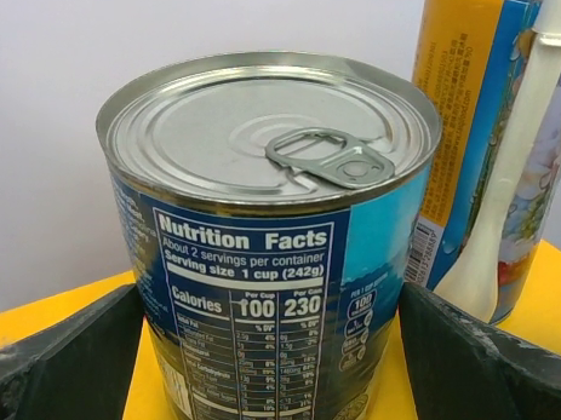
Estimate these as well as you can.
The surface at <381, 277> further away than the tall can at <457, 88>? Return a boolean. -> false
Please report the distance between the lens and the tin at <269, 258>. -> 9.5 cm
I need to know which of the surface at <486, 72> and the surface at <390, 218> is farther from the camera. -> the surface at <486, 72>
So how far away from us is the surface at <91, 28> in this picture? -> 28.5 cm
